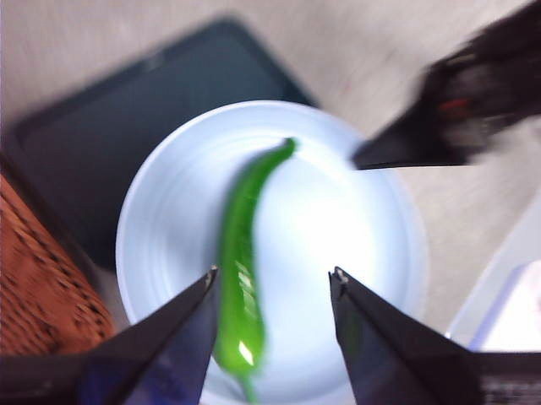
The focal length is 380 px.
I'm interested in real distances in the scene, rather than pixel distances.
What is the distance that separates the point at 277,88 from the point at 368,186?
174mm

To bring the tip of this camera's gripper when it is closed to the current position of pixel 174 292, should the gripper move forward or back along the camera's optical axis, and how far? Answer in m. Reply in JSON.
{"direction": "forward", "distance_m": 0.135}

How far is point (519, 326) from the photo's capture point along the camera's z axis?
0.403 m

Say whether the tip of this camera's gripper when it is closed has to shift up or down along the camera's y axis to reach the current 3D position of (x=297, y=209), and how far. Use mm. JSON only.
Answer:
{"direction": "up", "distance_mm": 22}

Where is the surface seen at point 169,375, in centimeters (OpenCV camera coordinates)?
(-2.4, 3.8, 8.5)

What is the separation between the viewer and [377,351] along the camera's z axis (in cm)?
8.9

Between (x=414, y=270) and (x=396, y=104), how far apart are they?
24.0cm

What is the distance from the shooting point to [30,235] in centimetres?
24.9

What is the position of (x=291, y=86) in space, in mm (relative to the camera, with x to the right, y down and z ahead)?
(16, -127, 419)

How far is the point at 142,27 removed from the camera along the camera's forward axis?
0.398 m

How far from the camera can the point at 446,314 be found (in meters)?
0.381

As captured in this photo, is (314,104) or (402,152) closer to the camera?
(402,152)

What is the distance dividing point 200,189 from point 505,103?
0.203m

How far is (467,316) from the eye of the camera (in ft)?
1.279

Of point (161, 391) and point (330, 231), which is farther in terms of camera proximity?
point (330, 231)

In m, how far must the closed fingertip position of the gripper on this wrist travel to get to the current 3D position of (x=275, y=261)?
0.160

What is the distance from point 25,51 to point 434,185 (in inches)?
17.12

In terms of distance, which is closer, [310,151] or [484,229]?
[310,151]

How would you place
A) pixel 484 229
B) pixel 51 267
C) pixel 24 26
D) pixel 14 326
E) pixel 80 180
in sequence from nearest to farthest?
pixel 51 267 → pixel 14 326 → pixel 80 180 → pixel 24 26 → pixel 484 229

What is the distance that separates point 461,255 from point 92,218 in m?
0.361

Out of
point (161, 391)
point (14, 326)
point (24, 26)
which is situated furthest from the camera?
point (24, 26)

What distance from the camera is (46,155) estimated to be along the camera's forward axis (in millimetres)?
323

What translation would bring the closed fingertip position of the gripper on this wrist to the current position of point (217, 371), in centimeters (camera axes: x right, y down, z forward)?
(-3.9, 8.6, 12.4)

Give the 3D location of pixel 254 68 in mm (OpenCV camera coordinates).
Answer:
(-24, -145, 414)

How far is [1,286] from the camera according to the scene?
282mm

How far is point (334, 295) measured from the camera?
12.3cm

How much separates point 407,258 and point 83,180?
0.892ft
